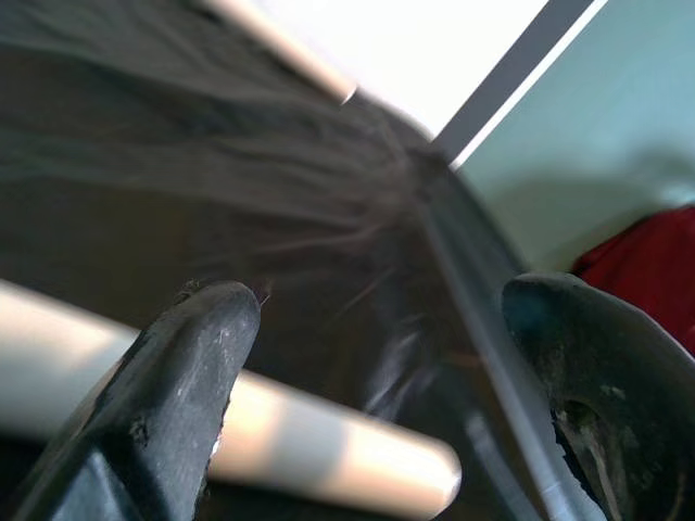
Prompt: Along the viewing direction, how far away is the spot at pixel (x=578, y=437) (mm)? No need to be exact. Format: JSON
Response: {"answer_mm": 74}

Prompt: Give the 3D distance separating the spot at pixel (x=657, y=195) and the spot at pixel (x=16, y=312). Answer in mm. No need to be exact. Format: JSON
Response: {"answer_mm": 976}

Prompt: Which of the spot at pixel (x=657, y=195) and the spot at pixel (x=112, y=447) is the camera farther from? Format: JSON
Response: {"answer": "spot at pixel (x=657, y=195)"}

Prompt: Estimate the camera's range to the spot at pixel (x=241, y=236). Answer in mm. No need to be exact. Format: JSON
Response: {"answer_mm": 231}

